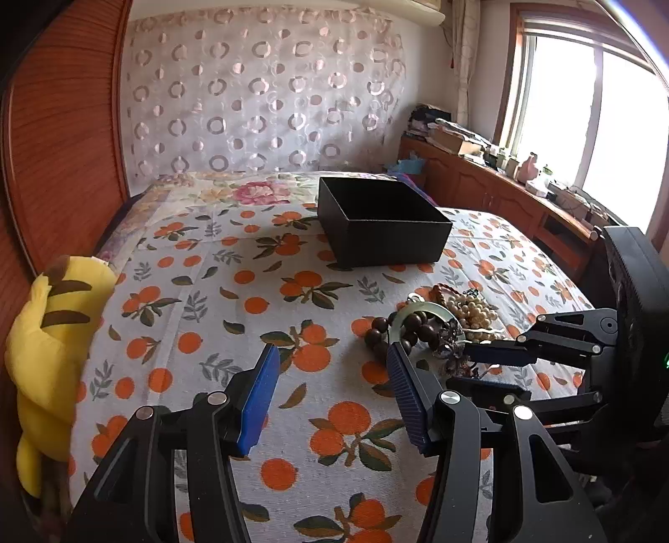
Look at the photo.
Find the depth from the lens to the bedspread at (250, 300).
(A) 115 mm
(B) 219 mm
(B) 219 mm

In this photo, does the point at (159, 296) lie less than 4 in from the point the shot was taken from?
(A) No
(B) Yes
(A) No

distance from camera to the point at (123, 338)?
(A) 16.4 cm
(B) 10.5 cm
(A) 16.4 cm

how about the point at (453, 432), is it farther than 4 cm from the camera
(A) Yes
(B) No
(A) Yes

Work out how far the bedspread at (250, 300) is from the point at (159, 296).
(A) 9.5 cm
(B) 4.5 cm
(A) 9.5 cm

